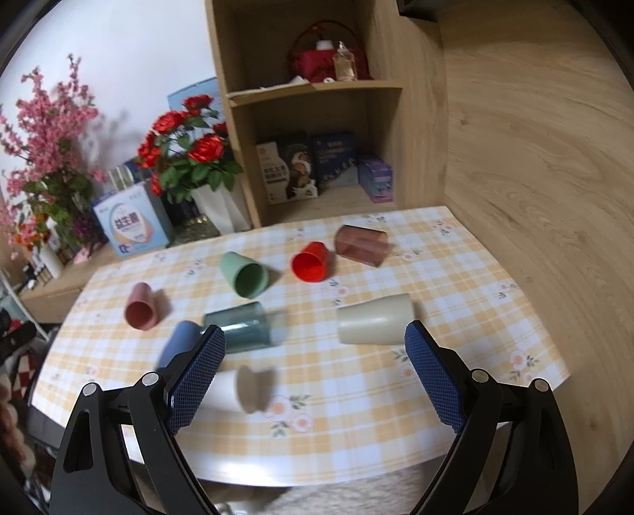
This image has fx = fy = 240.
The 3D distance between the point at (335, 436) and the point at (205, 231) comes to 730 mm.
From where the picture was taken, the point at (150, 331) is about 410 mm away.
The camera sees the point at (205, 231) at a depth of 770 mm.
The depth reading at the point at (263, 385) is 311 mm.
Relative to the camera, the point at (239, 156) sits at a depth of 527 mm.
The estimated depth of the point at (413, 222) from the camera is 588 mm.
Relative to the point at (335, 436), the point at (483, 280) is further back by 157 mm.
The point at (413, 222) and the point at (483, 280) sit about 247 mm from each other.
